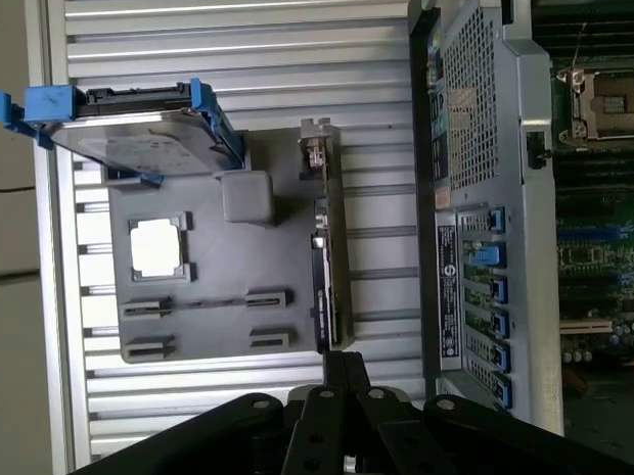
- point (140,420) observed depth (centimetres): 38
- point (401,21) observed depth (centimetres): 38
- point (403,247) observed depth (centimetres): 38
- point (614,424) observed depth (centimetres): 27
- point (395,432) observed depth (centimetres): 9
